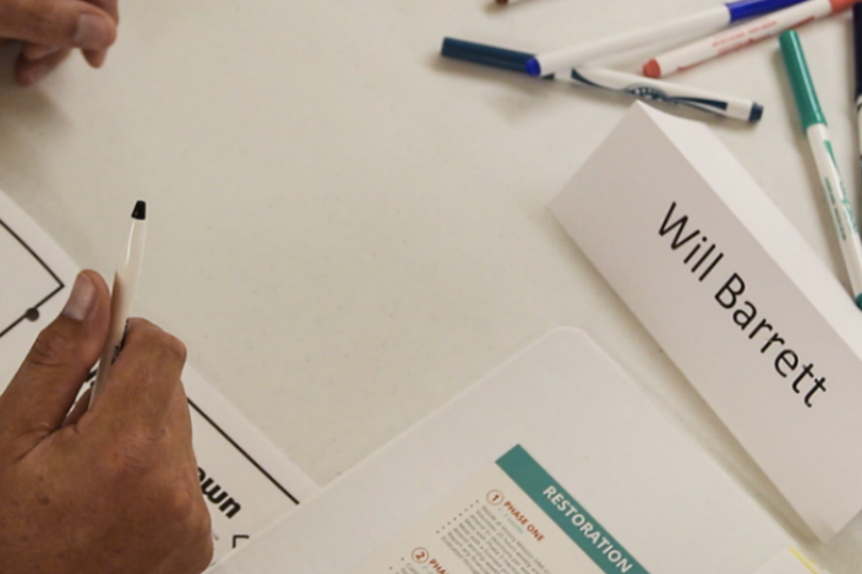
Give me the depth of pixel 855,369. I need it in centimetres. 47.4 cm
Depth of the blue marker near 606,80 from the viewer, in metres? 0.554 m
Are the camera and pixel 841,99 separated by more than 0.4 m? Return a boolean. true
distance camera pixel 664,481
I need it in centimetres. 48.7 cm
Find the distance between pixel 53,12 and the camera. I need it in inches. 20.8 in
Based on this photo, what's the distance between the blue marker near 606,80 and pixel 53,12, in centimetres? 23.2 cm
